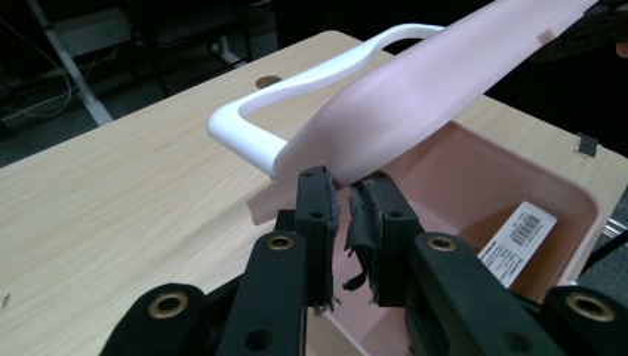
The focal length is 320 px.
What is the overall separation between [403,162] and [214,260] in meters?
0.228

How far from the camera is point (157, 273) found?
1.101 feet

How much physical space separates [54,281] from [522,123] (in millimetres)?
652

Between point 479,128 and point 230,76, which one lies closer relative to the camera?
point 479,128

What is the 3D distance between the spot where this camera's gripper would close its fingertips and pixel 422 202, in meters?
0.299

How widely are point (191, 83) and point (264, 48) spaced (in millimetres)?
545

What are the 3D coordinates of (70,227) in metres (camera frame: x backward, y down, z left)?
(-0.374, 0.058, 0.286)

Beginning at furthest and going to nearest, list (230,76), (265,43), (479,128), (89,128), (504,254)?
(265,43)
(89,128)
(230,76)
(479,128)
(504,254)

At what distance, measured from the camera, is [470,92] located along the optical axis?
0.094m

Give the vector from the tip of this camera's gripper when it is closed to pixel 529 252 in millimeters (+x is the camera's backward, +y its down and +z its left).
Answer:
(-133, 50, -157)

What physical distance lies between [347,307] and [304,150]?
239mm

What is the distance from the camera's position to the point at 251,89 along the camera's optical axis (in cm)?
57.0

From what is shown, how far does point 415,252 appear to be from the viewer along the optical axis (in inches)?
2.83

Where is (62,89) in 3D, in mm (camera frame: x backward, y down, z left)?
(-1683, -467, 1326)

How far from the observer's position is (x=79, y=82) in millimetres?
1450

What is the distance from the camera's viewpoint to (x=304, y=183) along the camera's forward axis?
9.5 centimetres

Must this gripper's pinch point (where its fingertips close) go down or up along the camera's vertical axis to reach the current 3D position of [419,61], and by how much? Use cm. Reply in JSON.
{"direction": "up", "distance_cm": 4.0}

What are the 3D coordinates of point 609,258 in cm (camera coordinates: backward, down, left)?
(-102.3, 25.8, -94.6)

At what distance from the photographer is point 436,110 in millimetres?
90

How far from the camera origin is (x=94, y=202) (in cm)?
40.0

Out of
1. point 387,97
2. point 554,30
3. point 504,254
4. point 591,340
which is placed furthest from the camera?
point 504,254

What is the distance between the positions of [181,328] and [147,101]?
1.813 m

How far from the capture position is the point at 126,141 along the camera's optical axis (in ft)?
1.562

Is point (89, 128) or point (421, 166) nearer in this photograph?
point (421, 166)

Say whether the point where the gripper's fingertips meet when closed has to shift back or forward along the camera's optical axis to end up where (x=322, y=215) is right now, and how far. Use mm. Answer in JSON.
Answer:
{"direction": "back", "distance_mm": 34}

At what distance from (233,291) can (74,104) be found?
1.965 meters

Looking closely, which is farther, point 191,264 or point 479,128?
point 479,128
